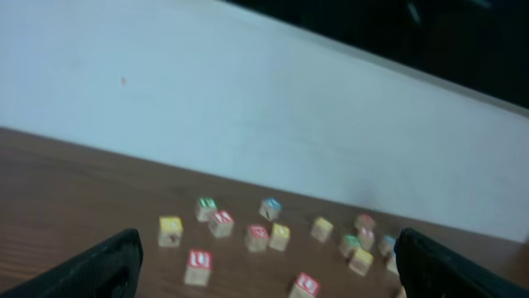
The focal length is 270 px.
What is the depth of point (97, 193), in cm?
46.9
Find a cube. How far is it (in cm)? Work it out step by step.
Position in the image: (221, 220)
Endpoints: (217, 238), (224, 211)
Size in pixels = √((224 − 217)² + (238 − 211)²) = 28 px
True size ≈ 4.5 cm
Depth = focal length × true size ÷ size in pixels = 270 × 4.5 ÷ 28 = 43.4 cm
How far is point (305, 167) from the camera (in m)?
0.68
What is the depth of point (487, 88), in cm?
64.8
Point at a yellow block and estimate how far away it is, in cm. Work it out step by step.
Position in the image: (169, 223)
Endpoints: (160, 224), (181, 224)
Size in pixels = 181 − 160 = 21 px
True size ≈ 3.0 cm
Depth = focal length × true size ÷ size in pixels = 270 × 3.0 ÷ 21 = 38.6 cm
